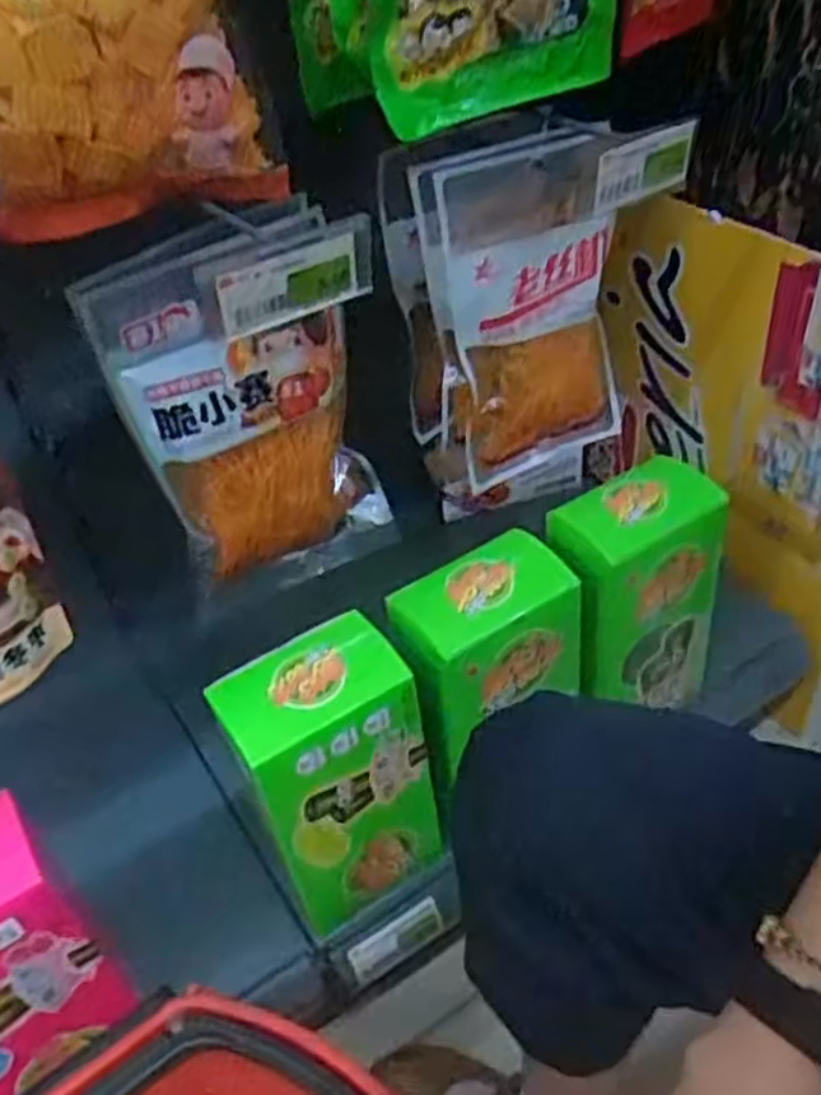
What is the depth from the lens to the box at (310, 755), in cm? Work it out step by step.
Edge pixels: (287, 641), (396, 889)
Actual size parallel to the image plane: about 19.9 cm
Apparent size = sqrt((396 - 287)^2 + (889 - 641)^2) = 271 px
Focal length: about 910 px
Distance from the camera = focal length * actual size / apparent size = 910 * 19.9 / 271 = 66.8 cm
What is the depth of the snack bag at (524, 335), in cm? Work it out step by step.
Edge pixels: (504, 154), (529, 469)
Actual size parallel to the image plane: about 25.1 cm
Apparent size = sqrt((529 - 504)^2 + (469 - 154)^2) = 316 px
Distance from the camera = focal length * actual size / apparent size = 910 * 25.1 / 316 = 72.3 cm
